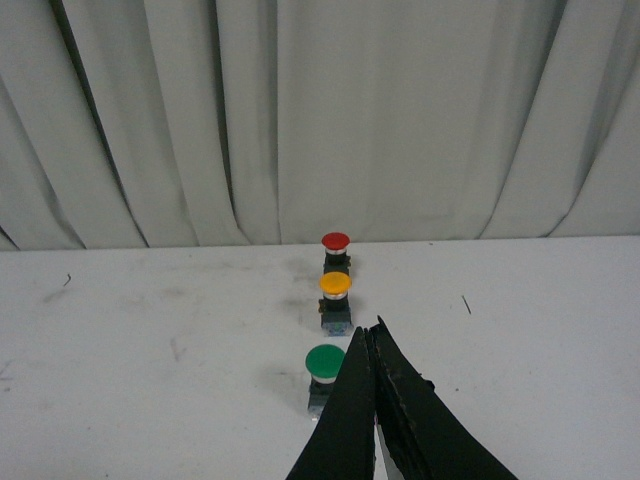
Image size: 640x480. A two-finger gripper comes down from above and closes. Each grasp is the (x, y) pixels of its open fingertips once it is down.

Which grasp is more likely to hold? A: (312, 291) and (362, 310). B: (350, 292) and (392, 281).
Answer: A

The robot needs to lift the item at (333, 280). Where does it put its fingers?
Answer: [[311, 301], [359, 301]]

